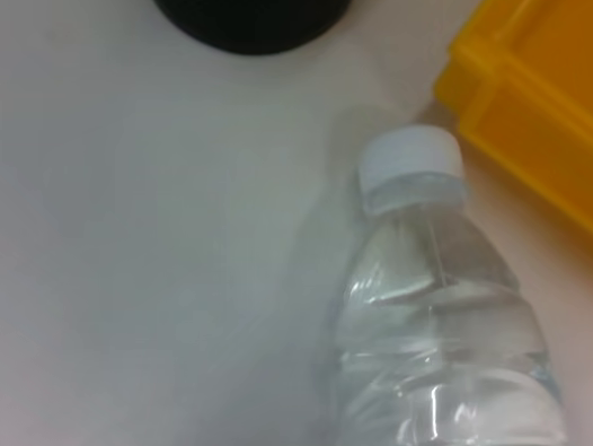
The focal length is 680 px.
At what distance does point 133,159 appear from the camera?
226 mm

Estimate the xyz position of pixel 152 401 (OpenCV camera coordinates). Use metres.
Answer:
(-0.044, 0.054, 0.208)

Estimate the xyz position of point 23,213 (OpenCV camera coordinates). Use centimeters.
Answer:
(-8.7, -0.3, 21.7)

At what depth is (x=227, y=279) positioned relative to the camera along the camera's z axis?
0.721 feet

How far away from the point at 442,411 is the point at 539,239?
9.5 cm

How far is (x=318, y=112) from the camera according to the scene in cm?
23.8

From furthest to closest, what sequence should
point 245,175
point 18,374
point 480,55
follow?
1. point 245,175
2. point 18,374
3. point 480,55

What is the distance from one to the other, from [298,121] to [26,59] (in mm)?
94

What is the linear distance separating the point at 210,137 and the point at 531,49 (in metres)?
0.122

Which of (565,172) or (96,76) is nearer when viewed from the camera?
(565,172)

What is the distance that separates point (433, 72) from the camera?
24.7 centimetres

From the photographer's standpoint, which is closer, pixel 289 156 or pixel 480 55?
pixel 480 55

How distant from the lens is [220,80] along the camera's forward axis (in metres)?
0.237

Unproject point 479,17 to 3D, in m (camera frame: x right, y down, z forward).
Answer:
(0.046, -0.052, 0.174)

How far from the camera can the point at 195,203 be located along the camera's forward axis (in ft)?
0.737

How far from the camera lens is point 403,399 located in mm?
169

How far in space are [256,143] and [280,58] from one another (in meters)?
0.033

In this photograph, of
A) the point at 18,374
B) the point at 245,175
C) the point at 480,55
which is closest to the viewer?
the point at 480,55

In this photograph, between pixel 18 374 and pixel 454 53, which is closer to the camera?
pixel 454 53

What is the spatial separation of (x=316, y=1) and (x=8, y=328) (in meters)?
0.139

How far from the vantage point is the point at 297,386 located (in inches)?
8.41

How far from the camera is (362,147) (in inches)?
9.32

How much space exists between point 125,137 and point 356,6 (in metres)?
0.096
